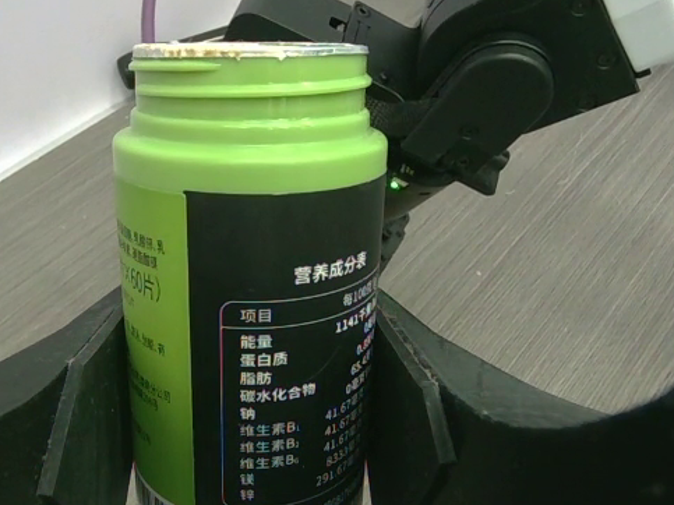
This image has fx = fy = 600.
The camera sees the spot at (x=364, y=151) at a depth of ten centimetres.
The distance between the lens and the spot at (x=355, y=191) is ten centimetres.
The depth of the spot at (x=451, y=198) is fifty-four centimetres.
